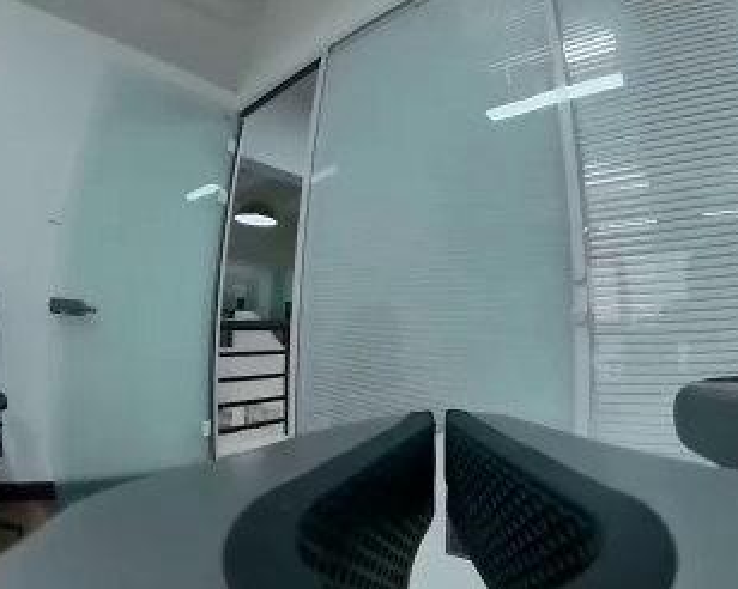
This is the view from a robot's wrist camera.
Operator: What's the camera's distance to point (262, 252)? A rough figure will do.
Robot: Roughly 225 centimeters.
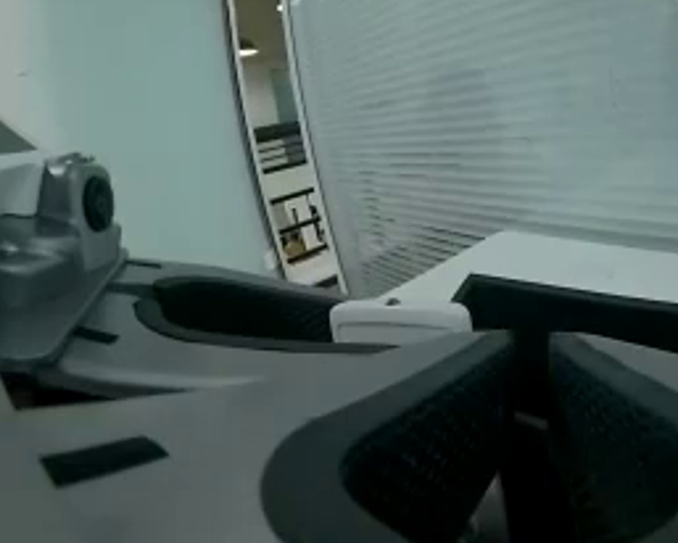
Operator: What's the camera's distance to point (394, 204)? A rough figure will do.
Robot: Roughly 89 centimeters.
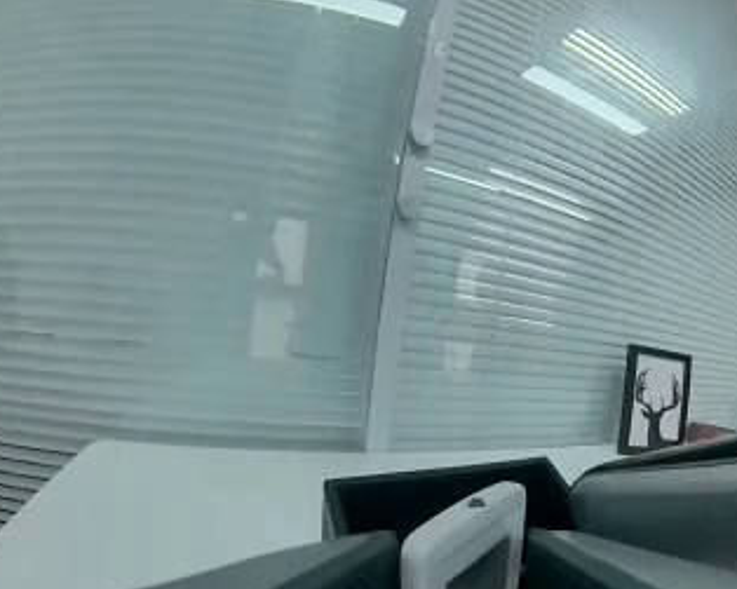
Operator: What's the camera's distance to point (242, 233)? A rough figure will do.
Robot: Roughly 45 centimeters.
